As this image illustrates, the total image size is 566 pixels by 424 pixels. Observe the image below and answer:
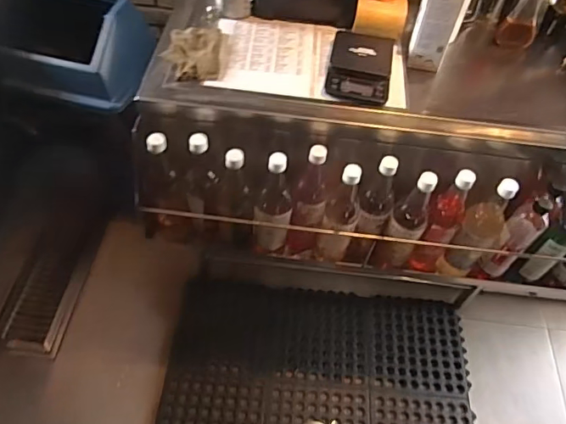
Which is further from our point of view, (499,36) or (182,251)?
(182,251)

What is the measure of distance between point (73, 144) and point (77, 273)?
0.416 metres

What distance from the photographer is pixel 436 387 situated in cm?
142.8

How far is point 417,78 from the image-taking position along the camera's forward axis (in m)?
1.015

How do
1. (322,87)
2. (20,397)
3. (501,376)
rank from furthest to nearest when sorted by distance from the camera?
1. (501,376)
2. (20,397)
3. (322,87)

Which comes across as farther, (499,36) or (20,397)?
(20,397)

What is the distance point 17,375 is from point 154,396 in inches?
15.86

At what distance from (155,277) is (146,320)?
0.136 m

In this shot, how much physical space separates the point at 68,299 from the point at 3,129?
0.547 metres

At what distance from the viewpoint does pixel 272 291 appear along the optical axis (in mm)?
1631

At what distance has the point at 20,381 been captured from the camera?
1354 millimetres

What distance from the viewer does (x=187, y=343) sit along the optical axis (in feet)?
4.682

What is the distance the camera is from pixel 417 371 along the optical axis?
57.11 inches

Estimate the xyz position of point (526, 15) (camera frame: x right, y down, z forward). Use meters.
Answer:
(0.522, -0.421, 1.013)

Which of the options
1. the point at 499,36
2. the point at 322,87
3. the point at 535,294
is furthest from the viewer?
the point at 535,294

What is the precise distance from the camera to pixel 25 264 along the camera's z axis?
1.480 m

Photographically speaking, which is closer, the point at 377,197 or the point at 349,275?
the point at 377,197

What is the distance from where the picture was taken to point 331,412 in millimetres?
1361

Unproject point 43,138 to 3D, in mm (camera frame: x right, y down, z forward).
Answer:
(-730, -224, 1440)

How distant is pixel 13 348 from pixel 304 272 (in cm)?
92.9

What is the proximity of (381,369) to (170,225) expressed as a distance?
803 mm

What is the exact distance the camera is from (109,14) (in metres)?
1.178

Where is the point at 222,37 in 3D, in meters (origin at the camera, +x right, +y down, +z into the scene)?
(-0.128, -0.370, 1.001)
